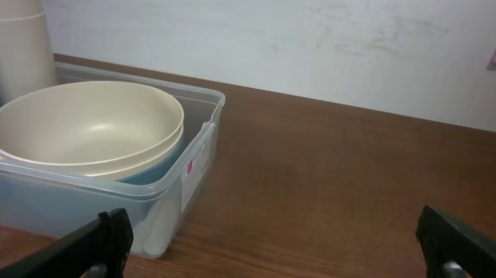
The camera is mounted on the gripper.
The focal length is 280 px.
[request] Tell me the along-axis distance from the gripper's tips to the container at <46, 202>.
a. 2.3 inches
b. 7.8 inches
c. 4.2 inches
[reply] c
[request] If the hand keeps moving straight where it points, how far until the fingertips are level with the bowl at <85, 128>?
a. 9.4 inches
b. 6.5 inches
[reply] a
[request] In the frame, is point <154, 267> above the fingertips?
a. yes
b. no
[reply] b
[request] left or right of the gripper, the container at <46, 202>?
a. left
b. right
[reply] a
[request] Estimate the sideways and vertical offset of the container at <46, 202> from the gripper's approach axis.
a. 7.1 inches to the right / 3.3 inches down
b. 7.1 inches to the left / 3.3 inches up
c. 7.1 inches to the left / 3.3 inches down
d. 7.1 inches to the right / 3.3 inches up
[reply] c
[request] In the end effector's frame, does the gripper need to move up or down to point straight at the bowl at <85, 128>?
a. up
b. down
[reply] b
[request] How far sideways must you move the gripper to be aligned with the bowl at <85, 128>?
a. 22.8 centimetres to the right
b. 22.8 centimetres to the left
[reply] b
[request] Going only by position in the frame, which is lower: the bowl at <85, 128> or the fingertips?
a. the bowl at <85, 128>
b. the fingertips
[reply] b
